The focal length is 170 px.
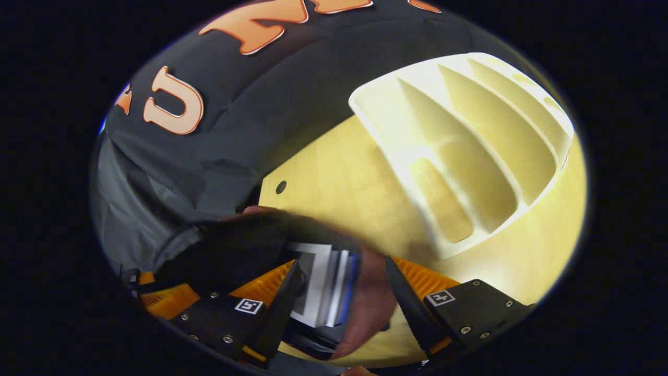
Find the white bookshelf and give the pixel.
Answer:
(469, 145)

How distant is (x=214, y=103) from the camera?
1.015 ft

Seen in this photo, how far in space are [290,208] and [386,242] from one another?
302 mm

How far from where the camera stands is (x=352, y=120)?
19.82 inches

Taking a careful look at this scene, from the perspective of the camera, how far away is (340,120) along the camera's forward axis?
0.514 metres

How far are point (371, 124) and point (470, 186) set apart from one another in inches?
7.37

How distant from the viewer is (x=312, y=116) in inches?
18.31

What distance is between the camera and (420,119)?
221 mm

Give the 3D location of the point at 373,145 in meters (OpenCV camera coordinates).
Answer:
(0.095, -0.131, 0.391)

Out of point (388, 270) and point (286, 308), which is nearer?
point (286, 308)

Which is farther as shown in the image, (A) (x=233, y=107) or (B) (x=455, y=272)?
(A) (x=233, y=107)

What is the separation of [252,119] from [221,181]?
36.8 cm

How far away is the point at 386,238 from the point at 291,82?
46.1 centimetres

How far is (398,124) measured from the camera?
0.235m

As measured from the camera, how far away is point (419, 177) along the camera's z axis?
270mm

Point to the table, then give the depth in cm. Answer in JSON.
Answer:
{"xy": [340, 183], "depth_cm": 39.9}

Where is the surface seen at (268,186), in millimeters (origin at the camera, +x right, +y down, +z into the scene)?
(-267, -25, 632)

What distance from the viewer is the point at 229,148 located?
1.599 ft
